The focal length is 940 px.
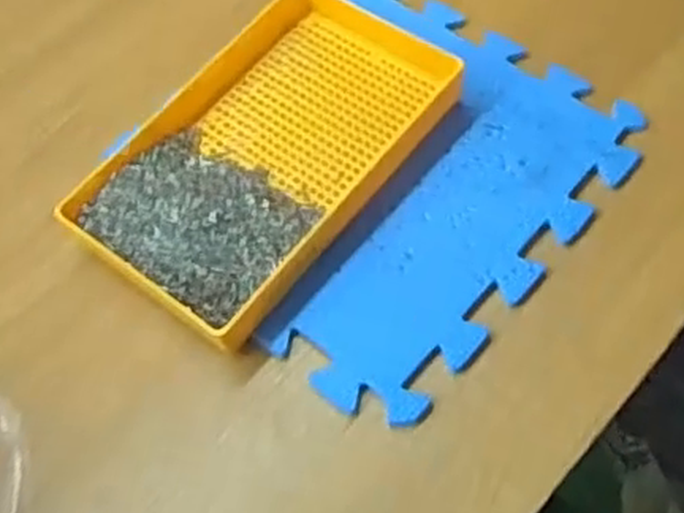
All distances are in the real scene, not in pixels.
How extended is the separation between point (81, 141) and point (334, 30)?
0.661 ft

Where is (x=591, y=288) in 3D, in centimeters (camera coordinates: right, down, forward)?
(15.4, 1.9, 57.8)

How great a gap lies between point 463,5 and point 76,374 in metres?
0.393

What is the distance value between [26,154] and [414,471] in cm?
36.1

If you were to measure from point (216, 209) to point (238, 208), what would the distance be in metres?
0.014

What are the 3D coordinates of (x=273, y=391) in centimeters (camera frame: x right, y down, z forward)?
(-4.0, 7.9, 56.3)

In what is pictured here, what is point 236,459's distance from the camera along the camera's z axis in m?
0.543

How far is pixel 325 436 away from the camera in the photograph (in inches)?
21.43

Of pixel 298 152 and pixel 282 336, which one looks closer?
pixel 282 336

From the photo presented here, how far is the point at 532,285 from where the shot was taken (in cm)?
57.7

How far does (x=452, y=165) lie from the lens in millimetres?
624

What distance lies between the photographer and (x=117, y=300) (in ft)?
1.973

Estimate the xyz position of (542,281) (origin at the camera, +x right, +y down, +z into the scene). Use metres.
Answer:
(0.124, 0.014, 0.579)

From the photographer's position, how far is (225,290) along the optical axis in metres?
0.566

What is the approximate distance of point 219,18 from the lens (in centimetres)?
73.4

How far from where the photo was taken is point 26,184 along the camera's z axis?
0.666 meters

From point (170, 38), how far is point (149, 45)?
0.016 metres

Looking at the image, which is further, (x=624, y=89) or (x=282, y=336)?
(x=624, y=89)

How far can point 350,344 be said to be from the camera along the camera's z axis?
56.7 centimetres

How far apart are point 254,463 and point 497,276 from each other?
0.183 metres
